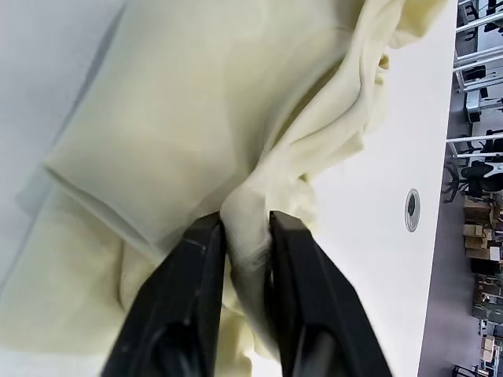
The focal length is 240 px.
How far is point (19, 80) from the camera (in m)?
0.077
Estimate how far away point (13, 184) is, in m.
0.078
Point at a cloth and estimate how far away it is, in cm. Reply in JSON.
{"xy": [187, 147], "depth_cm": 9.5}
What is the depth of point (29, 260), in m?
0.081
